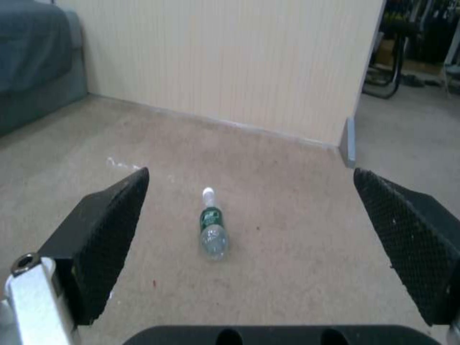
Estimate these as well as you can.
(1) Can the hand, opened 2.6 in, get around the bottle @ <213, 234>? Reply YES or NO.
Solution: YES
